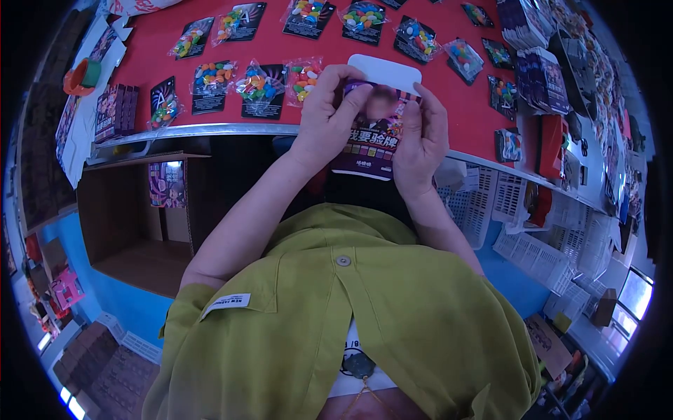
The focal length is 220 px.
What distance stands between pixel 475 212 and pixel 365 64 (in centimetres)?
107.3

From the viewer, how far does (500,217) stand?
2.606 ft

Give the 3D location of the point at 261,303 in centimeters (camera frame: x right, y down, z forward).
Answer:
(-5.5, 7.3, 15.0)

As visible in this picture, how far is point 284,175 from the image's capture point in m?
0.231

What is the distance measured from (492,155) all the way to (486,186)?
76.4 cm

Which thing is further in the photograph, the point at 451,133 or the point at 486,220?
the point at 486,220

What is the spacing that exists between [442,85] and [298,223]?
32.3 centimetres

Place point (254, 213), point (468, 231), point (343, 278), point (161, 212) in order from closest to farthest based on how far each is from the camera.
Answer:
point (343, 278) < point (254, 213) < point (161, 212) < point (468, 231)

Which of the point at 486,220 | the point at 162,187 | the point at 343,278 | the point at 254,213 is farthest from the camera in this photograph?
the point at 486,220

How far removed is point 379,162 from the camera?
0.266 metres

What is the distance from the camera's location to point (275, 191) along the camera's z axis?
0.235 metres

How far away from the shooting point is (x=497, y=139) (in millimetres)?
301

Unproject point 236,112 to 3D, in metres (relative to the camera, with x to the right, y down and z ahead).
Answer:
(-0.140, -0.143, 0.270)

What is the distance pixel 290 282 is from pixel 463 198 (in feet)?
3.744

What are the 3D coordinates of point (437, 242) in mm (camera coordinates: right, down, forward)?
(150, 46, 280)

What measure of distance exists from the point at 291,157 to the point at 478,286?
24.2 cm

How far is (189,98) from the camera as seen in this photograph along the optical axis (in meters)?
0.253

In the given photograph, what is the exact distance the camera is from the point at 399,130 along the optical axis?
0.758 feet

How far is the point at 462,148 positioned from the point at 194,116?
442mm

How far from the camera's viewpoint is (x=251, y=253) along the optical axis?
233 millimetres

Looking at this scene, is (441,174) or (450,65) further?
(441,174)

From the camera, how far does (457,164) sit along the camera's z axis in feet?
3.044

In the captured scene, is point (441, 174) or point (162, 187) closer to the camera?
point (162, 187)
